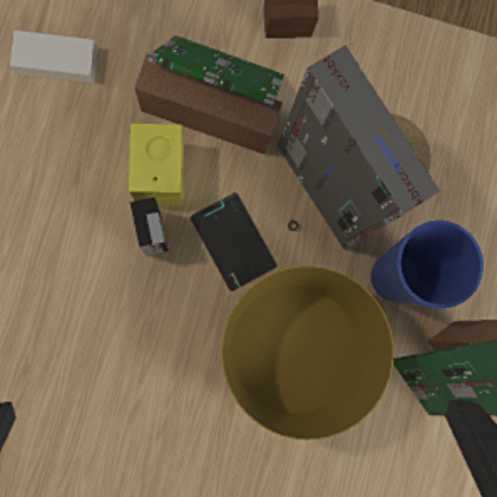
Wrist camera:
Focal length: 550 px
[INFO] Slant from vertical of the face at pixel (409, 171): 90 deg
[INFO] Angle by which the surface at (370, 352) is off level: 81 deg
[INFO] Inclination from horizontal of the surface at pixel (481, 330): 90 deg
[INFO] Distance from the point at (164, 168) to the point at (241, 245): 4.2 inches
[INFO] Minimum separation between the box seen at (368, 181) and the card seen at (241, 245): 2.4 inches
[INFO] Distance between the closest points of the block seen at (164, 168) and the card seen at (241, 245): 0.5 inches
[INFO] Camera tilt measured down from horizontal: 80 deg
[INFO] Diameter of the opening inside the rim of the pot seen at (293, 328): 5.7 inches
